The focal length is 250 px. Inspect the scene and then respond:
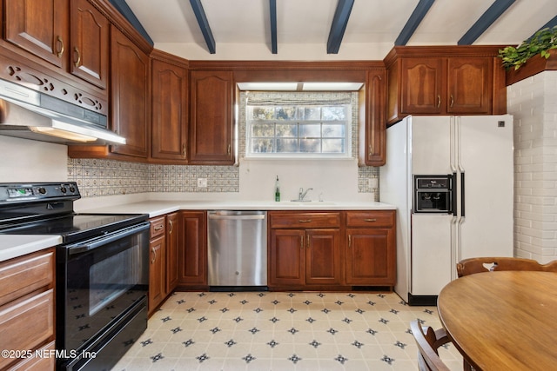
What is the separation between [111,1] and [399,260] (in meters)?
3.83

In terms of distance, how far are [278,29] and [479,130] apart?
2.38m

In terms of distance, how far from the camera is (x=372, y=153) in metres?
2.95

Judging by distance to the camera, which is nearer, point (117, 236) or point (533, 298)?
point (533, 298)

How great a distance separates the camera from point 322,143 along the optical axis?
11.2 ft

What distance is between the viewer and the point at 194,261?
265 cm

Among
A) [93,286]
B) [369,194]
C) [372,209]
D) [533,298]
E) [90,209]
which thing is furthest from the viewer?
[369,194]

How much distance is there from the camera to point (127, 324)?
5.71 feet

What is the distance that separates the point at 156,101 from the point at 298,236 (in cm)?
208

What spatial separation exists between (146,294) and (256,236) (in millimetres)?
1089

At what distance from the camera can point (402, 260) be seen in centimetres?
255

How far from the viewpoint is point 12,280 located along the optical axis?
1006mm

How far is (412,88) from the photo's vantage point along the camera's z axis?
263 centimetres

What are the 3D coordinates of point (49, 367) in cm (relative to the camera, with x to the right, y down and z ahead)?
(-106, 84, 117)

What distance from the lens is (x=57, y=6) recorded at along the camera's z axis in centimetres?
157

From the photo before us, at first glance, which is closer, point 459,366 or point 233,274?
point 459,366

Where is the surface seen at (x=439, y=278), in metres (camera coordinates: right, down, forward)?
(1.52, 0.88, 2.39)

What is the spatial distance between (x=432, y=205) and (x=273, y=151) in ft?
6.37

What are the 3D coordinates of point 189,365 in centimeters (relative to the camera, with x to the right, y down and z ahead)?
(-58, 118, 165)

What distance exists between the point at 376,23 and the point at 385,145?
141 centimetres

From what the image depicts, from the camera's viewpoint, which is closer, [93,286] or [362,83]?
[93,286]

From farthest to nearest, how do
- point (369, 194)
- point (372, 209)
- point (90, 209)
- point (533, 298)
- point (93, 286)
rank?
point (369, 194)
point (372, 209)
point (90, 209)
point (93, 286)
point (533, 298)

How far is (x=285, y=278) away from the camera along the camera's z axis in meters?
2.66
